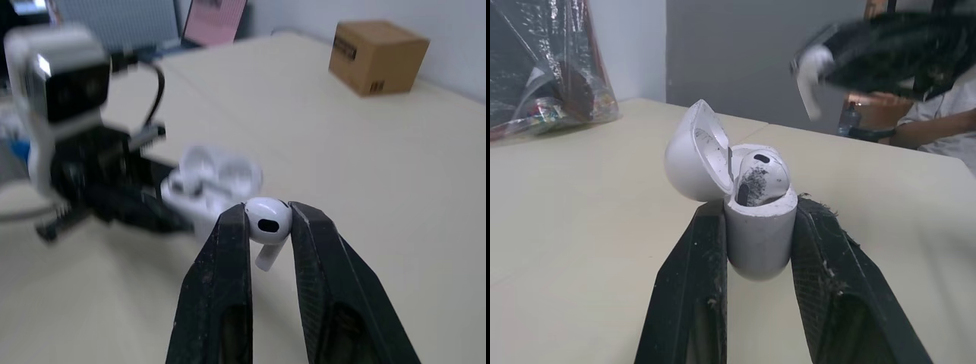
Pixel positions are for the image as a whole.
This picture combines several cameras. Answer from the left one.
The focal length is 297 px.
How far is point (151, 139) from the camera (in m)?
0.232
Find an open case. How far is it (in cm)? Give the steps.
Pixel: (209, 186)
Edge pixels: (182, 215), (237, 155)
Size in pixels = √((237 - 182)² + (215 - 155)²) = 81 px
True size ≈ 4.5 cm
Depth = focal length × true size / size in pixels = 297 × 4.5 / 81 = 16.5 cm
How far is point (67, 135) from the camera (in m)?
0.194
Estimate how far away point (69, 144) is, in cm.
19.4
